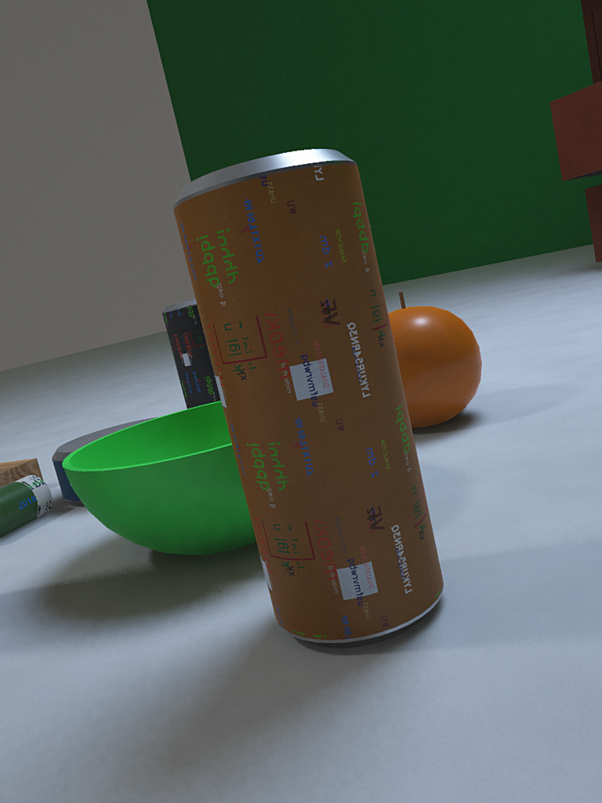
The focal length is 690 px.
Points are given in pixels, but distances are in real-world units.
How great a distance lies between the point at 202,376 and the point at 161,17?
5.206m

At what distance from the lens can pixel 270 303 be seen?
17.5 centimetres

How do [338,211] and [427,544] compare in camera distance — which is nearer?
[338,211]

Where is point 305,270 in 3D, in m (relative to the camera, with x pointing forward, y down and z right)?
(0.174, -0.033, 0.001)

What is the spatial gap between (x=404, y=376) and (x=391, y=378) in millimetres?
205

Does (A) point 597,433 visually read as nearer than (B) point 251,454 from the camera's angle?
No

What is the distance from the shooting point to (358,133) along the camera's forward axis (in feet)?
11.992

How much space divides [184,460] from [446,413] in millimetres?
202

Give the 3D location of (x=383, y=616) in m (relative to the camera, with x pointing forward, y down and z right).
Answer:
(0.189, 0.059, 0.023)

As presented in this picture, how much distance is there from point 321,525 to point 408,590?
0.032 metres

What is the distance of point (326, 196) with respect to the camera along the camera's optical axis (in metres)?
0.175

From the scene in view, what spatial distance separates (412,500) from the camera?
19.4cm

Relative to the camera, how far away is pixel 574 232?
9.197 feet

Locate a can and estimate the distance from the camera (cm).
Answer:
[312,394], 17.8 cm

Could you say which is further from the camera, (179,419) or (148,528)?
(179,419)

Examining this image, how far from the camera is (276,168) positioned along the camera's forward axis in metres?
0.170

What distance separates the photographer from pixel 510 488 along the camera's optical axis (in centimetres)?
28.9

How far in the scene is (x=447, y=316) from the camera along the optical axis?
1.335 ft
